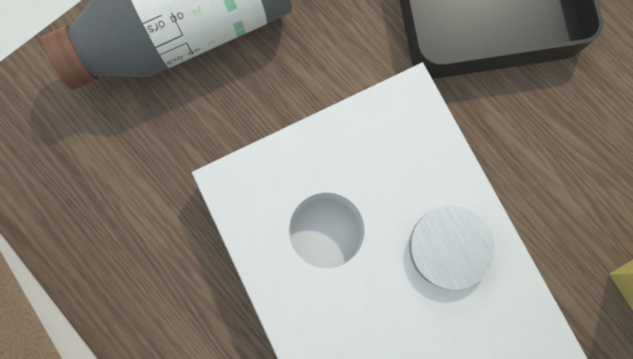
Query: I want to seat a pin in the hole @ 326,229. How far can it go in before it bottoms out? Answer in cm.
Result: around 2.0 centimetres
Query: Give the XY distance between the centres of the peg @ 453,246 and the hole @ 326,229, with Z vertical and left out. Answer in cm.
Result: around 6.1 centimetres
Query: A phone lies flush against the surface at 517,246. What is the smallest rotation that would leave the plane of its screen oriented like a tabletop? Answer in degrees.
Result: around 0°
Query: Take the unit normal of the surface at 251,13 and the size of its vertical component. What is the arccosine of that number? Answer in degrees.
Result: around 70°
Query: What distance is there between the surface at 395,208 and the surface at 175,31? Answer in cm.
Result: around 14.0 centimetres
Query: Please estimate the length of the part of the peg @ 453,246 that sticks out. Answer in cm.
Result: around 0.7 centimetres
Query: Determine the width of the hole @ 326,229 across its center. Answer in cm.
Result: around 3.7 centimetres
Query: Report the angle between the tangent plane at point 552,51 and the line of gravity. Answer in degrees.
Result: around 0°
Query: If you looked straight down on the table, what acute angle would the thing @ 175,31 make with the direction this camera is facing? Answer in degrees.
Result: around 61°
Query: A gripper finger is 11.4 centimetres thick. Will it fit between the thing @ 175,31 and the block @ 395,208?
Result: no
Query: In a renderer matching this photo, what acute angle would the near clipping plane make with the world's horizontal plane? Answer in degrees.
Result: around 10°
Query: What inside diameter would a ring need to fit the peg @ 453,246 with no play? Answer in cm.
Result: around 4.0 centimetres
